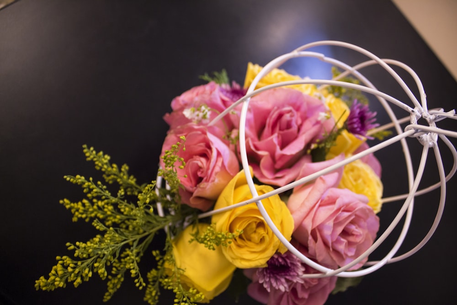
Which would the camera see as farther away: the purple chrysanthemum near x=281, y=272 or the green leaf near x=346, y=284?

green leaf

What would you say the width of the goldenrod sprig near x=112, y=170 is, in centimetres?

1.6

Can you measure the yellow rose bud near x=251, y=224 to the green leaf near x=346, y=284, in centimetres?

9.9

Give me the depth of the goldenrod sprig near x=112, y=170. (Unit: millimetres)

282

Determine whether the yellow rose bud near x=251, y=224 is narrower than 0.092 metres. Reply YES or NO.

YES

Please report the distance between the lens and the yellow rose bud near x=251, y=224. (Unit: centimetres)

27.5

